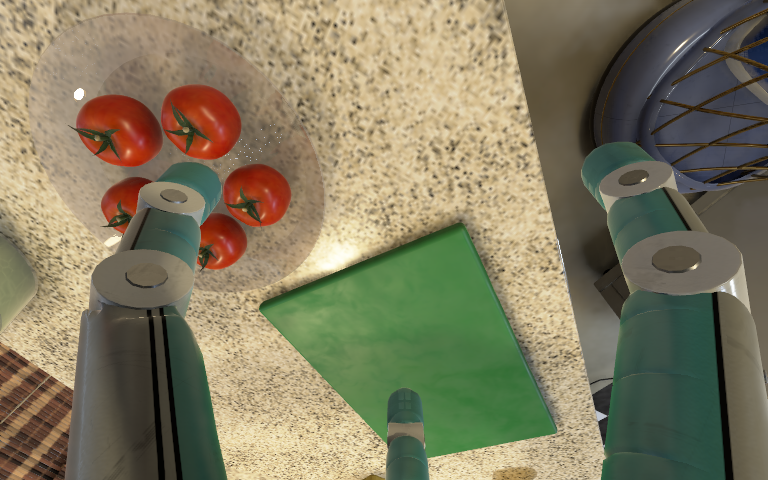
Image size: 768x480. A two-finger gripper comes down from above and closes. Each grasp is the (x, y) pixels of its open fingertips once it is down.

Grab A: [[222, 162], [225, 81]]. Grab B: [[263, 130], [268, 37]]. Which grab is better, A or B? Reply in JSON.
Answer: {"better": "A", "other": "misses"}

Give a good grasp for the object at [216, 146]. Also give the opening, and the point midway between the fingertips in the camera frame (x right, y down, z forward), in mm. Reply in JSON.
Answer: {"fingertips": [[177, 69], [236, 163]], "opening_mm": 78, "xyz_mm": [-142, -98, 265]}

